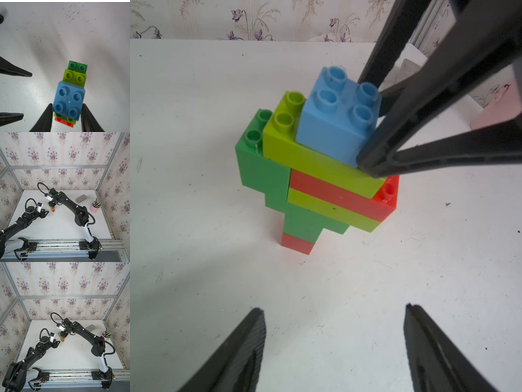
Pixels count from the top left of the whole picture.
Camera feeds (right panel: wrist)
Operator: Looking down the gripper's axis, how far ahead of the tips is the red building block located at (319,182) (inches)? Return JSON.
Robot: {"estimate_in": 1.7}
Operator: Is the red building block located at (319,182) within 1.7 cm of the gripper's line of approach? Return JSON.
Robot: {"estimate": false}
